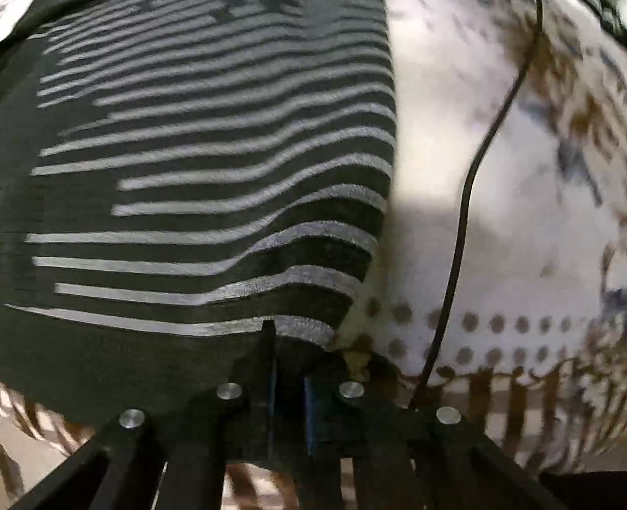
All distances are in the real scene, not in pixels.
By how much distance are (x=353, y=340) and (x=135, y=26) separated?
0.342 meters

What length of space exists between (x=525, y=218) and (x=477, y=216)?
45 mm

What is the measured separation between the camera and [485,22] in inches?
9.17

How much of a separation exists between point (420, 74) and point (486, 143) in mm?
77

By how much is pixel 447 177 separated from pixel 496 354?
0.128m

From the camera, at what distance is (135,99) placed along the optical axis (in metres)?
0.194

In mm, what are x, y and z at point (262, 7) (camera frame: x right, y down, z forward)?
(-40, -220, 212)

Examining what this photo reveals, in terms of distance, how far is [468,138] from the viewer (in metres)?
0.206

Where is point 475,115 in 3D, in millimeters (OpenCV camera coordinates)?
(133, -110, 210)

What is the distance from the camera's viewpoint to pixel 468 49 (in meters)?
0.224

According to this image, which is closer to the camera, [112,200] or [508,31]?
[112,200]

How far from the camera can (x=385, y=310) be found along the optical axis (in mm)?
188

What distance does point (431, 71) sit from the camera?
0.217 meters

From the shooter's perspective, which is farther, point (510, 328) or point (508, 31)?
point (508, 31)

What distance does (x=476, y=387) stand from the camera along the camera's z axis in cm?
17.9

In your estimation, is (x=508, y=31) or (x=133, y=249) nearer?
(x=133, y=249)

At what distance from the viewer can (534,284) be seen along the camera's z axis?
18.7 cm

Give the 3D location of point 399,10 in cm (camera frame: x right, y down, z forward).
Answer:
(9.2, -23.9, 23.1)

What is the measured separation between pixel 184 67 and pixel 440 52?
222 millimetres

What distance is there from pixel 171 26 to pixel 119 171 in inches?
6.10

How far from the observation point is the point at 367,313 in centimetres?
18.8
